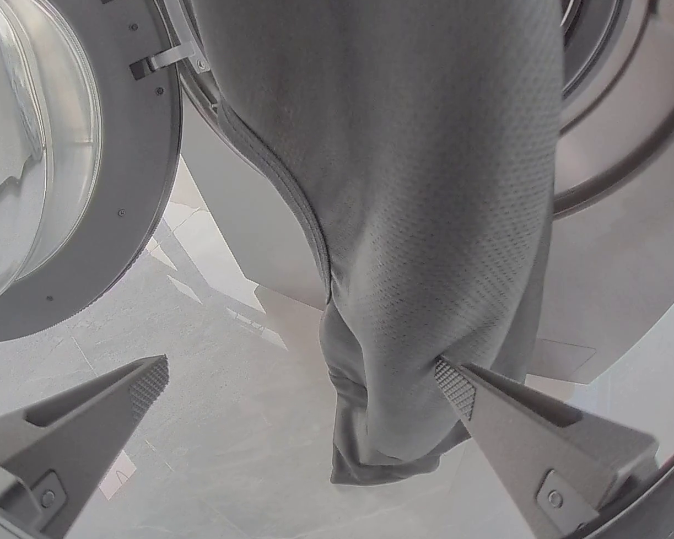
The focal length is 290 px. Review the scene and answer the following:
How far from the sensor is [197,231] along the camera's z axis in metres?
0.71

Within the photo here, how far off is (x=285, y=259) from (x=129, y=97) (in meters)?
0.29

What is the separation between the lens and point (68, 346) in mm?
494

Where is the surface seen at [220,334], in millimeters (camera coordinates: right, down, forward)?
(-206, 123, 495)

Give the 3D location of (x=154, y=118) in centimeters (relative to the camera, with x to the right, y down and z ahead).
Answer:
(-16.8, -13.6, 20.6)

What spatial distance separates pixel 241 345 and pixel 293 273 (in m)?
0.17

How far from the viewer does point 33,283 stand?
189mm

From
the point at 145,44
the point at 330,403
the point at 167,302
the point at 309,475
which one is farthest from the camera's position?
the point at 167,302

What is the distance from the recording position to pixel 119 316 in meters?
0.55

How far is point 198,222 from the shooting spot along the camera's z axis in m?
0.74

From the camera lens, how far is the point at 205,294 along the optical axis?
0.56 metres

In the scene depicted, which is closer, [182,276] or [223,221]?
[223,221]

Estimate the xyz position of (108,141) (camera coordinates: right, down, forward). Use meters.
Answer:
(-0.204, -0.109, 0.189)

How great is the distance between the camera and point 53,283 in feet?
0.68

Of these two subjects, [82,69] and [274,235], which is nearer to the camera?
[82,69]

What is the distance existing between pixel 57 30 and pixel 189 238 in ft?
2.03

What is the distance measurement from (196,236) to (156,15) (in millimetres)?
592

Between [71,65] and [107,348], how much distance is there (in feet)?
1.84

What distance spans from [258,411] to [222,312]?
207 mm

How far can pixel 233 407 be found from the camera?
0.41 metres

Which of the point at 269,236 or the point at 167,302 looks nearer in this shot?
the point at 269,236

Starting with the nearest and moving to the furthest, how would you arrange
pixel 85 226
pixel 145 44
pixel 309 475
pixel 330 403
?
pixel 145 44
pixel 85 226
pixel 309 475
pixel 330 403

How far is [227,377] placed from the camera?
44.0 cm
